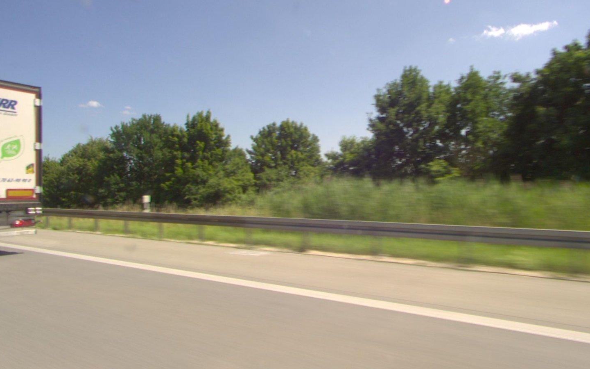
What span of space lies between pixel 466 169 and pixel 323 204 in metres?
23.4

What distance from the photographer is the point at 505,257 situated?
8.26 meters

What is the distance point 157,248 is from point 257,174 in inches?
1186

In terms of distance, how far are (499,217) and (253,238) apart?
724 centimetres

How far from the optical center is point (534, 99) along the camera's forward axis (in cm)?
2650

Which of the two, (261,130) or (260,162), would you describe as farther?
(261,130)

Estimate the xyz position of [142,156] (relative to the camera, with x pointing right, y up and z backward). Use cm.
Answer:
(-1717, 311, -4748)

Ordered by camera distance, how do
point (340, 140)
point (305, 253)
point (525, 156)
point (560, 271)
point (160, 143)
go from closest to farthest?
point (560, 271) < point (305, 253) < point (525, 156) < point (340, 140) < point (160, 143)

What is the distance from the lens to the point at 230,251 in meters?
10.3

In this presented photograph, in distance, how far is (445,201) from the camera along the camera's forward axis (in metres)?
12.5

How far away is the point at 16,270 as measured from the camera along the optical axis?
822 cm

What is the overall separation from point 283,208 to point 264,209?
149cm

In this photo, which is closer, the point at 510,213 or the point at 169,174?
the point at 510,213

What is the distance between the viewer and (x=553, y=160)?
2423 centimetres

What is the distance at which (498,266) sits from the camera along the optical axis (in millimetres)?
7865

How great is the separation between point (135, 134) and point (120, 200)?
9.48 metres

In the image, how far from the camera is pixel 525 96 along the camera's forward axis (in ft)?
85.0

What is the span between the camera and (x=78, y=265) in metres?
8.60

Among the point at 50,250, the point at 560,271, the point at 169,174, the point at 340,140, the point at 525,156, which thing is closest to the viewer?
the point at 560,271

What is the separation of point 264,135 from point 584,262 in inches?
1552

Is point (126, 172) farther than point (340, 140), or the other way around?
point (126, 172)

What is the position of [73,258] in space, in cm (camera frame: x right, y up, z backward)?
(-496, -159, -954)

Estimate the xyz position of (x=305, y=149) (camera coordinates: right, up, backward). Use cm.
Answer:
(117, 355, -4297)
